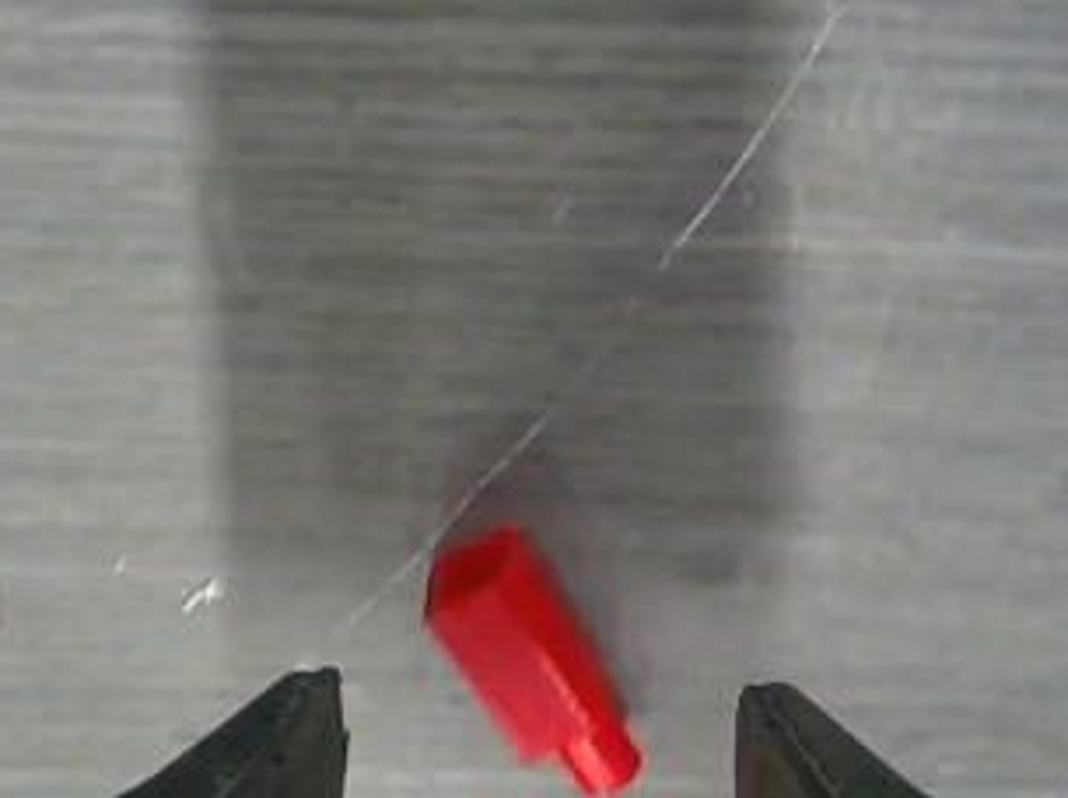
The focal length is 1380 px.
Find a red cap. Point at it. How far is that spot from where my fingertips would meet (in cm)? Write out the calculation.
Where the fingertips would meet: pixel (535, 702), depth ≈ 14.9 cm
Red cap: pixel (498, 610), depth ≈ 15.1 cm
Ahead = object depth - fingertip depth = 15.1 - 14.9 = 0.2 cm
Right of the fingertips ≈ -0.4 cm
Down from the fingertips ≈ -1.0 cm
Straight-line distance = sqrt(ahead^2 + right^2 + down^2) = sqrt(0.2^2 + (-0.4)^2 + (-1.0)^2) = 1.1 cm
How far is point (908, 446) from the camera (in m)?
0.156
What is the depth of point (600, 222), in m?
0.143
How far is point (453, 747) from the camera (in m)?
0.175
